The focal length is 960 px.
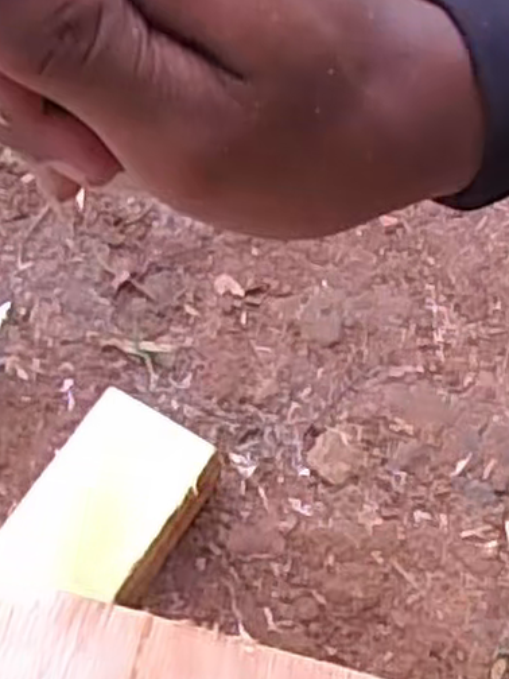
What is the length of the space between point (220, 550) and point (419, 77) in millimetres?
291

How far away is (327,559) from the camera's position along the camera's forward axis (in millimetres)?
438

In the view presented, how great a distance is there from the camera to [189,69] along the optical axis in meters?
0.168

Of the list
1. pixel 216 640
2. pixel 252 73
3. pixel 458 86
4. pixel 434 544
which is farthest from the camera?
pixel 434 544

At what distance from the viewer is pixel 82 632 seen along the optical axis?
33.5cm

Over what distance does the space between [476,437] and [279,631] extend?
122 mm

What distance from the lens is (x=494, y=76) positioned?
21.1 centimetres

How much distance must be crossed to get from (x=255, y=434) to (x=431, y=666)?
0.127 m

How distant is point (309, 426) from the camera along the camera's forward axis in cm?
46.3

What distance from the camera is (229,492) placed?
454mm

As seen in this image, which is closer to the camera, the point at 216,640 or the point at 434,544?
the point at 216,640

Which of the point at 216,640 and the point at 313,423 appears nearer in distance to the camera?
the point at 216,640

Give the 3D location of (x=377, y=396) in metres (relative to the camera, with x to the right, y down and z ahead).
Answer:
(0.059, 0.027, 0.463)

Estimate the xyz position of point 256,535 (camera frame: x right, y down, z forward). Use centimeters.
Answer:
(0.2, 8.7, 44.5)

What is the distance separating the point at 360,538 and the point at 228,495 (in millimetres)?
63

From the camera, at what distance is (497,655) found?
41.7 cm

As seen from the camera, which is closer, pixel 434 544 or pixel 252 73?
pixel 252 73

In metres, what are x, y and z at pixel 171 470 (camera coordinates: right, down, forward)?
(-0.034, 0.055, 0.424)

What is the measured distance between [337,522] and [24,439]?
5.99 inches

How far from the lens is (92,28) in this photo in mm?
159

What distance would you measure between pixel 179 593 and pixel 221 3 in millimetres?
323

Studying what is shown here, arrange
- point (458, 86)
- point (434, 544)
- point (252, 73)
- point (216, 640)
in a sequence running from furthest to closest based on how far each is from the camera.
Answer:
point (434, 544), point (216, 640), point (458, 86), point (252, 73)

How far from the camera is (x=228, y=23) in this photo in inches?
6.50
